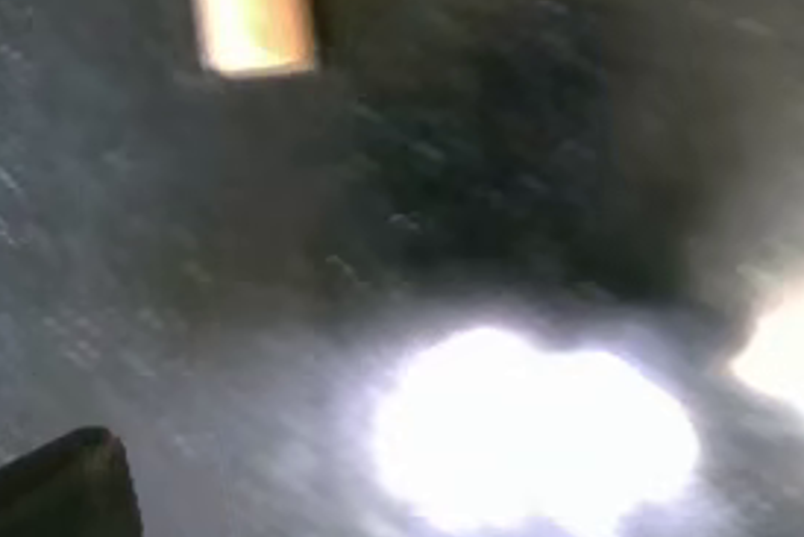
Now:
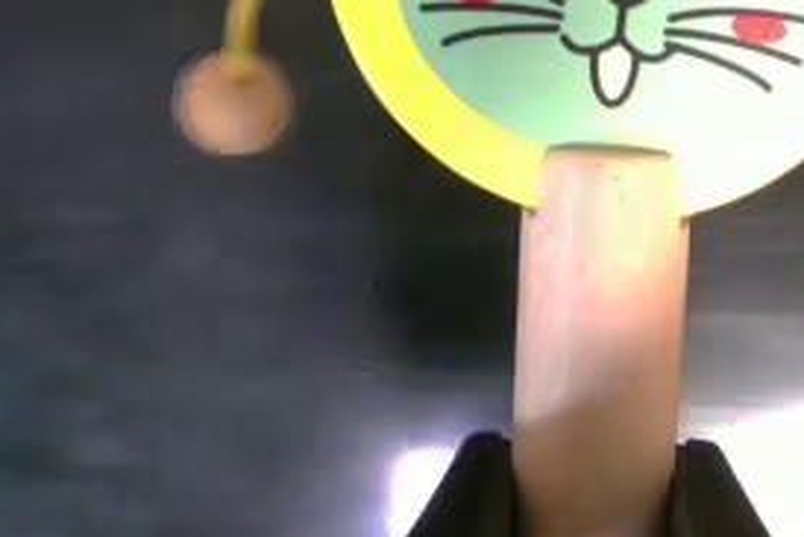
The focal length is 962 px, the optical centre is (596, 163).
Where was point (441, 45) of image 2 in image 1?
moved
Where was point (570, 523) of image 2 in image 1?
moved
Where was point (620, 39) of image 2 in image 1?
moved
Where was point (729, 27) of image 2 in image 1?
moved
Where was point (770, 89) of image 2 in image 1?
moved
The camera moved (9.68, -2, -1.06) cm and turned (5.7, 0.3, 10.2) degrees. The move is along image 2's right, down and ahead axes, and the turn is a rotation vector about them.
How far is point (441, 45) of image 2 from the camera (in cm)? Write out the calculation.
Same point in image 1: it moved, so can't triangulate
Estimated depth ≈ 9.0 cm
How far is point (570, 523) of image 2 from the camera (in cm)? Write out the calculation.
Same point in image 1: it moved, so can't triangulate
Estimated depth ≈ 8.4 cm
